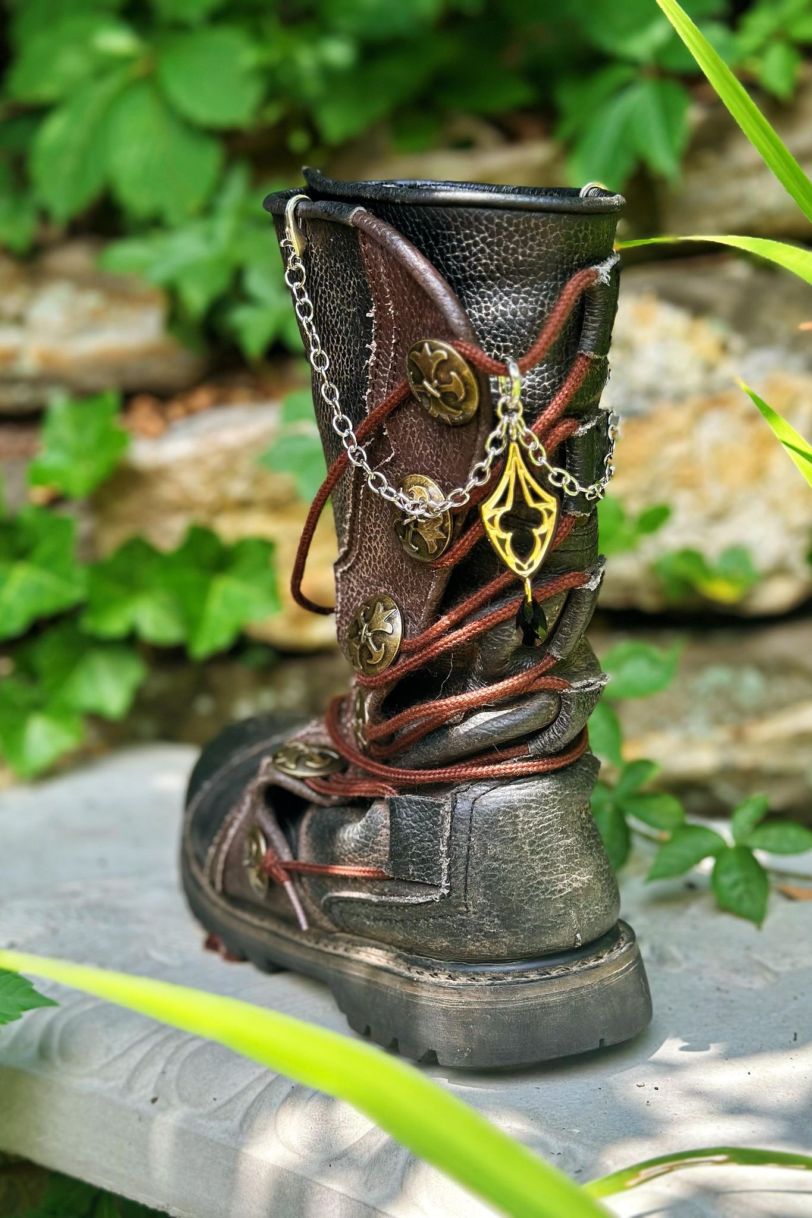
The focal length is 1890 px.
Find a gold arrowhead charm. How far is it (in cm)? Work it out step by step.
Location: (520, 519)
Opposite edges: (514, 440), (529, 600)
Size in the image = √((529 - 514)² + (600 - 440)²) = 161 px
Actual size ≈ 5.4 cm
Depth = focal length · actual size / size in the image = 1890 · 5.4 / 161 = 63.4 cm
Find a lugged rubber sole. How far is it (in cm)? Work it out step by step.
Location: (453, 991)
Opposite edges: (197, 917), (646, 1023)
Size in the image = √((646 - 197)² + (1023 - 917)²) = 461 px
Actual size ≈ 16.0 cm
Depth = focal length · actual size / size in the image = 1890 · 16.0 / 461 = 65.6 cm
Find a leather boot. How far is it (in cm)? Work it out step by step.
Location: (444, 633)
Opposite edges: (426, 1060), (457, 183)
Size in the image = √((457 - 426)² + (1060 - 183)²) = 878 px
Actual size ≈ 30.3 cm
Depth = focal length · actual size / size in the image = 1890 · 30.3 / 878 = 65.2 cm
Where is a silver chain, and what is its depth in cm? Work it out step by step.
Location: (492, 441)
Opposite edges: (285, 281), (594, 499)
Size in the image = √((594 - 285)² + (499 - 281)²) = 378 px
Actual size ≈ 12.8 cm
Depth = focal length · actual size / size in the image = 1890 · 12.8 / 378 = 64.0 cm
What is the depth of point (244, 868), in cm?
74.2
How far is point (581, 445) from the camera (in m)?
0.637
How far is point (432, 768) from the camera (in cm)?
66.8
